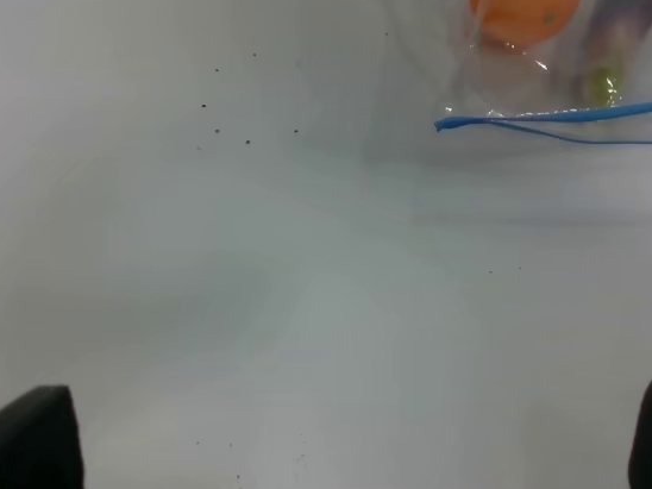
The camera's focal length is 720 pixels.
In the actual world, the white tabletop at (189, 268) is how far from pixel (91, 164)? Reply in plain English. It comes to 7.7 cm.
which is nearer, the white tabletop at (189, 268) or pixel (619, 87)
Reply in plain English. The white tabletop at (189, 268) is in front.
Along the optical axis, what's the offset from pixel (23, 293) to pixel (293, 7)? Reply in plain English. Pixel (293, 7) is 7.7 cm farther back.
